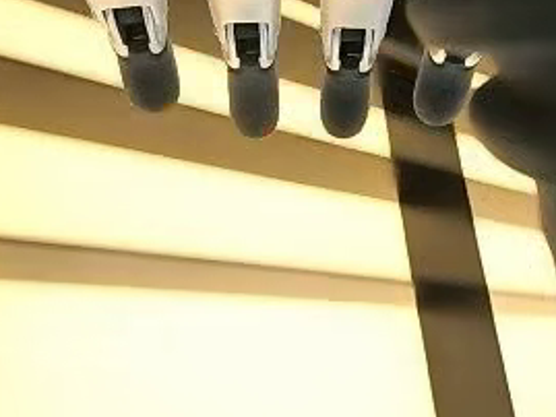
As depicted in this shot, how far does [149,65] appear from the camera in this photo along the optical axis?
158 mm

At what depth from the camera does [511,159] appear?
80mm

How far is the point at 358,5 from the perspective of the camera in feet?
0.483

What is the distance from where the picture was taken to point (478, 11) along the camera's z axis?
0.068m

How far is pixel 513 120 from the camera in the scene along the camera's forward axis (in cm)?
7.5
